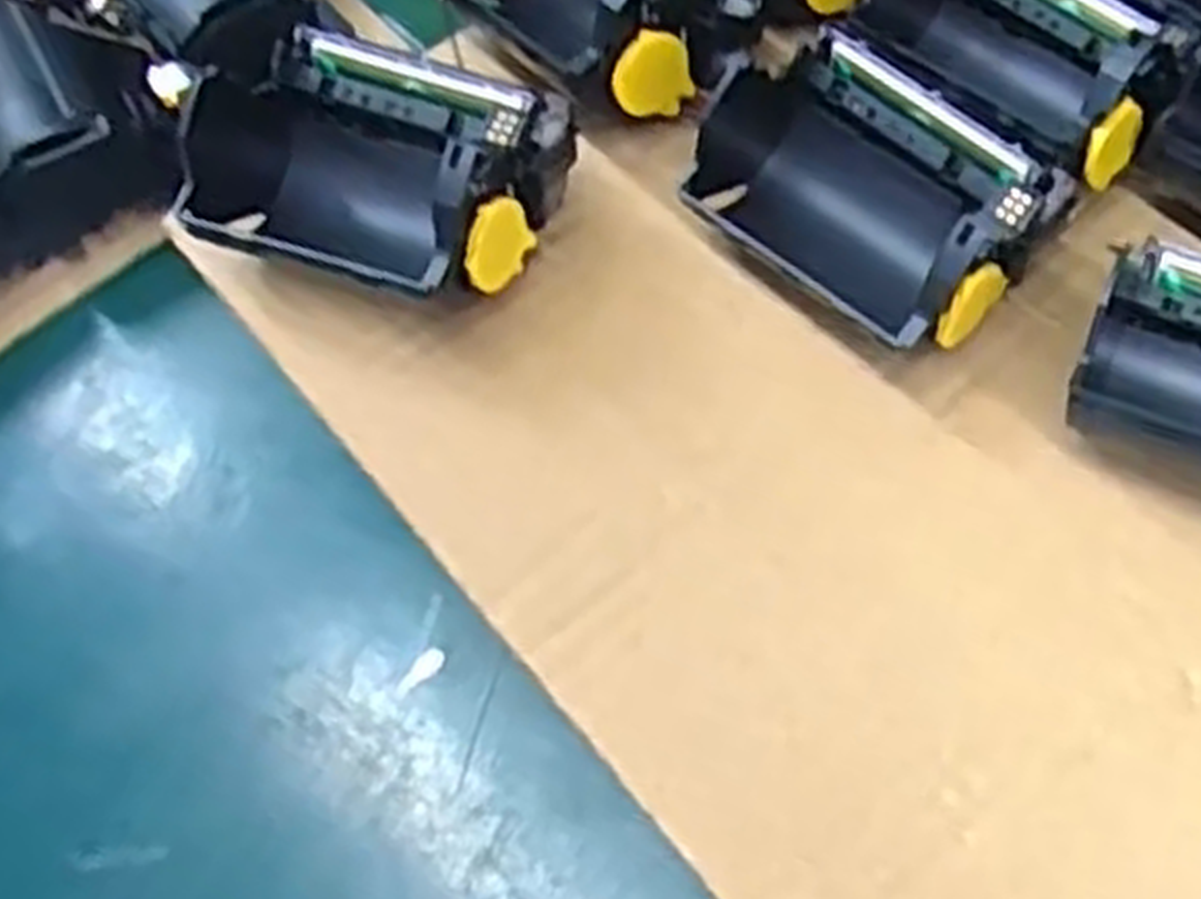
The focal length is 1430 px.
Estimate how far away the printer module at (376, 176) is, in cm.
30.6
